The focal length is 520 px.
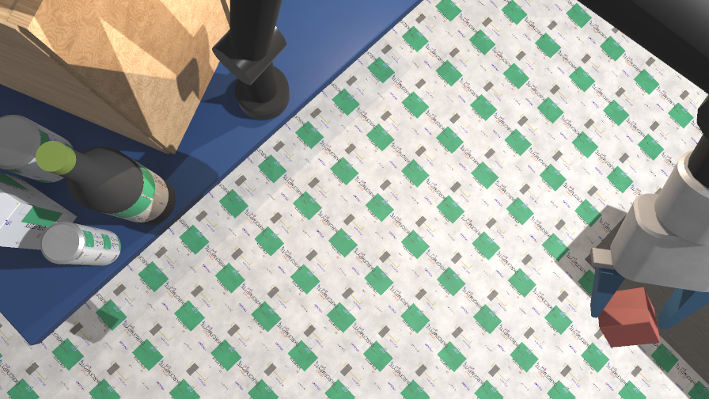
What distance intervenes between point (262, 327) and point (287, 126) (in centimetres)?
66.3

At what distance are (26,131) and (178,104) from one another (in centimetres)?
19.5

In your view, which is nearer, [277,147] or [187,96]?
[187,96]

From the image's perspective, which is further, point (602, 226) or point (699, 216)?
point (602, 226)

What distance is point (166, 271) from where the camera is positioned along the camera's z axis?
1.67 metres

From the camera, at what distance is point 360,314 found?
1.69 metres

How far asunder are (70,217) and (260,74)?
14.13 inches

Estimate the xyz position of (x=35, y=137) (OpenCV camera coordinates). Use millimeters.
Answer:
(-421, -82, 690)

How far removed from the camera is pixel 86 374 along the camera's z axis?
1.61 m

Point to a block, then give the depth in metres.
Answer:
(629,319), 0.497 metres

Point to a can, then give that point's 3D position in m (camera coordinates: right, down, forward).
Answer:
(79, 245), at (-0.342, 0.057, 0.652)

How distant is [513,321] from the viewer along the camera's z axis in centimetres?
172.5

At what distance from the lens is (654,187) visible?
182.7cm

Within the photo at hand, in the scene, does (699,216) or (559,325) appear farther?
(559,325)

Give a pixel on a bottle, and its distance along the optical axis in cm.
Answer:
(110, 182), 58.5 cm

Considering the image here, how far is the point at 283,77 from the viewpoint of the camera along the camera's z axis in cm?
80.5

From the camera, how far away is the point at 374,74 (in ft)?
5.94

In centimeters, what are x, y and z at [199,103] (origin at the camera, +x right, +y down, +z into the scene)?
(-24.4, -15.1, 82.3)

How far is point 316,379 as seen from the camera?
1654mm

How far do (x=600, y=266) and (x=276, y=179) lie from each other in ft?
4.48
